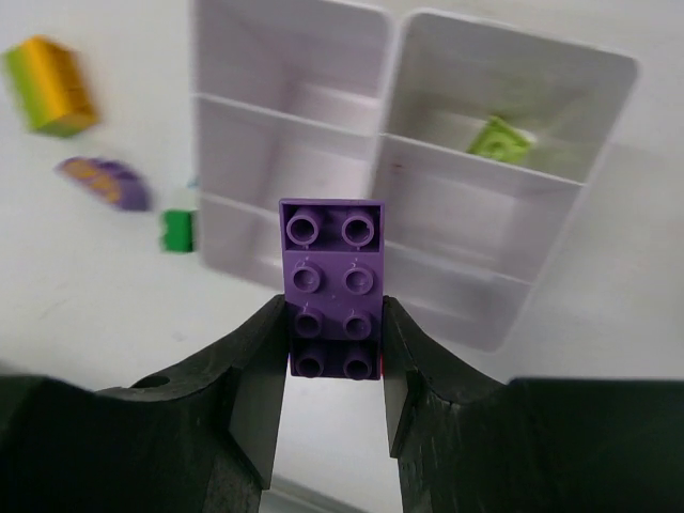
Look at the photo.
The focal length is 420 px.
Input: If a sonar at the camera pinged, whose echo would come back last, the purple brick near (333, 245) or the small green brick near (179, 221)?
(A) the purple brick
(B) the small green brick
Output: B
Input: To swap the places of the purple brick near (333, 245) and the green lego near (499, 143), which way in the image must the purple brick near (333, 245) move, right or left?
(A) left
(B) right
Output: B
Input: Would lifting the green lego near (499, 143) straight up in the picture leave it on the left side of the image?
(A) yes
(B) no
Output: B
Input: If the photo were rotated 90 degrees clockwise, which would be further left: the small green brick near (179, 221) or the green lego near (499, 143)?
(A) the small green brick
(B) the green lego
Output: A
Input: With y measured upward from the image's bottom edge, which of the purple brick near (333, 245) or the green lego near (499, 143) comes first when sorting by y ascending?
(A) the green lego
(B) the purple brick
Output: B
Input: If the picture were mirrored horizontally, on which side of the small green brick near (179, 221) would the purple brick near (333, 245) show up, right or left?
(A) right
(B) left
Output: B
